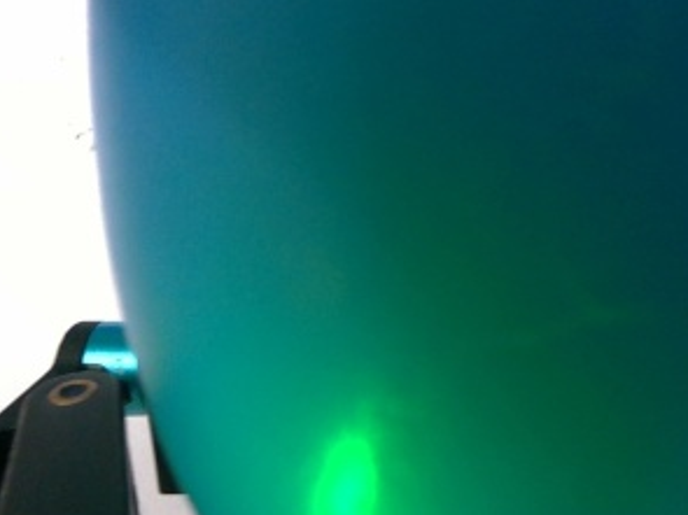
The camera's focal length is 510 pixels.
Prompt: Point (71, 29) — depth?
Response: 25.8 cm

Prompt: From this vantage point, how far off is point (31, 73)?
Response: 24.2 cm

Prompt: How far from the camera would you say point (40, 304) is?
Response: 18.6 cm

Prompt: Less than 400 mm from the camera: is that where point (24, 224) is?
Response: Yes

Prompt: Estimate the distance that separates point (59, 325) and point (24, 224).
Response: 5.1 cm

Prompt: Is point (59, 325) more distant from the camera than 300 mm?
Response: No

